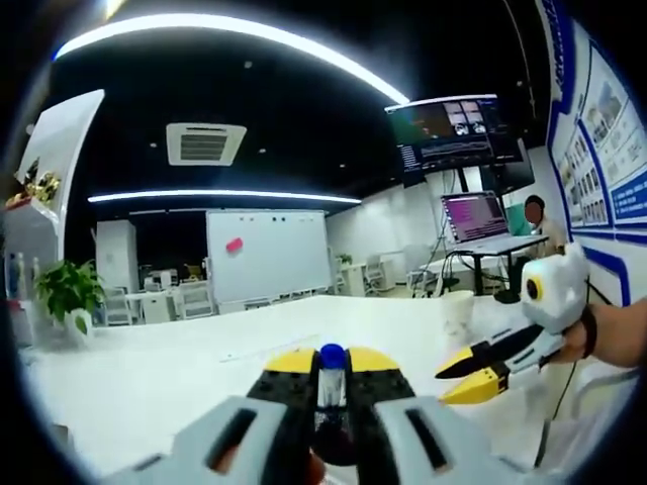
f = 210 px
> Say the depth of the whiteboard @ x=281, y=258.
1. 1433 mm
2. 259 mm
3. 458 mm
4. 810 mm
1. 1433 mm
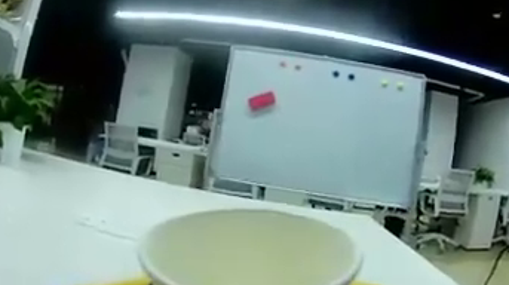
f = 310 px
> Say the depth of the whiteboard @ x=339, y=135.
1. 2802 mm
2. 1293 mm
2. 1293 mm
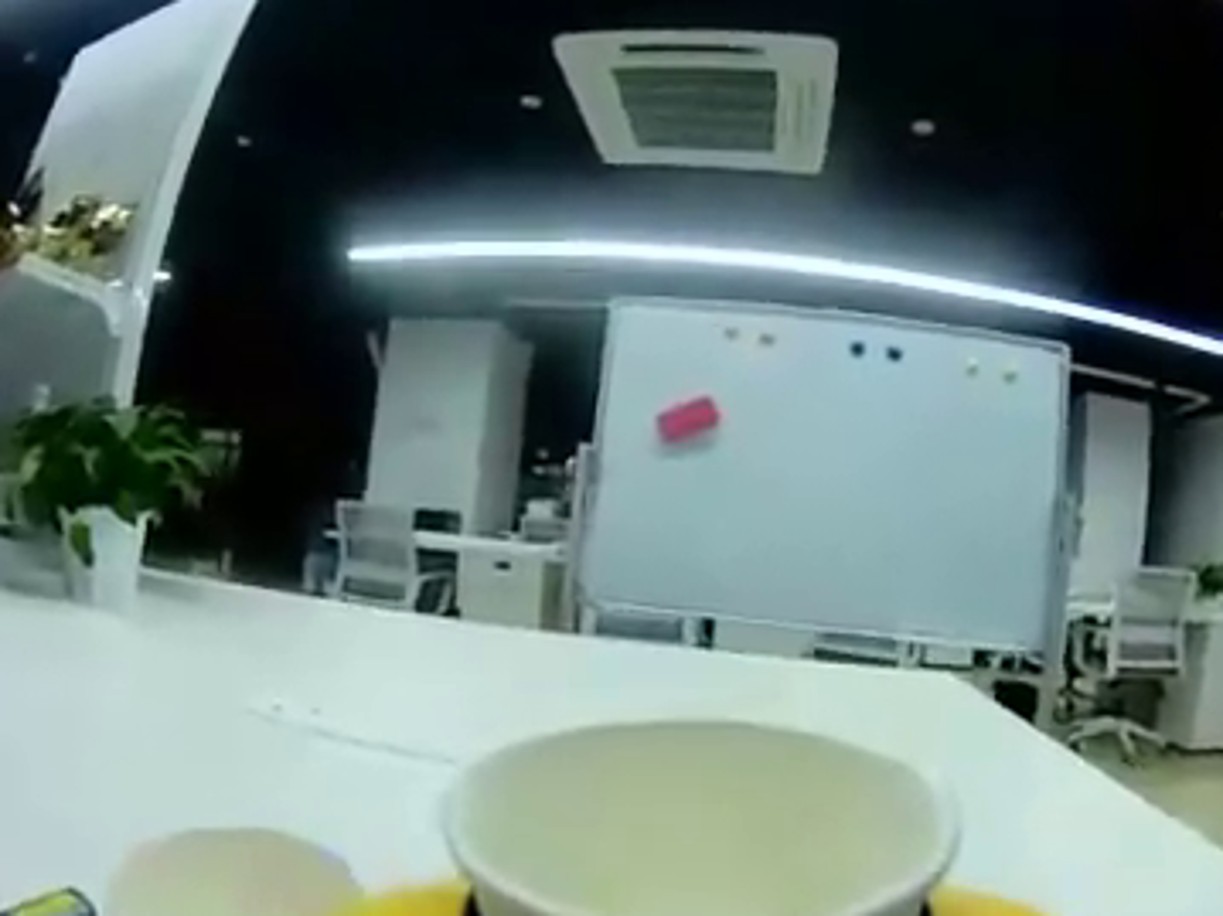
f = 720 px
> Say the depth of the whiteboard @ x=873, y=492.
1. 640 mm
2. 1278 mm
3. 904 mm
2. 1278 mm
